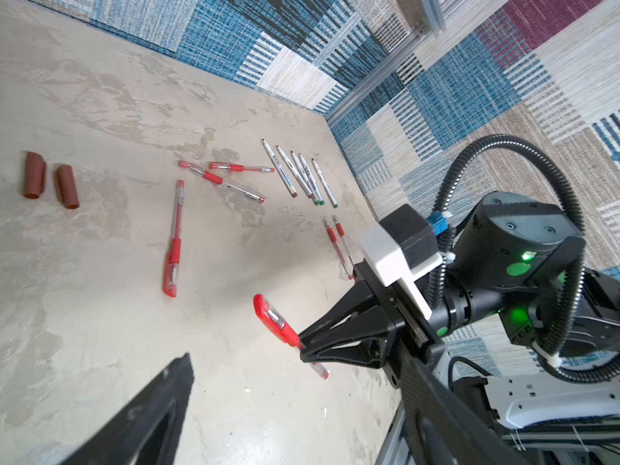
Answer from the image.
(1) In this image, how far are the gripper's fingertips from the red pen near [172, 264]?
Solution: 9.8 in.
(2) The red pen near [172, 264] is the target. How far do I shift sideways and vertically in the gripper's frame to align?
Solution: 5.6 in to the left, 3.2 in down.
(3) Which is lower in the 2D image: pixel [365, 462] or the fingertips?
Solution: Pixel [365, 462].
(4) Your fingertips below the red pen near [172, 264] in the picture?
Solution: Yes.
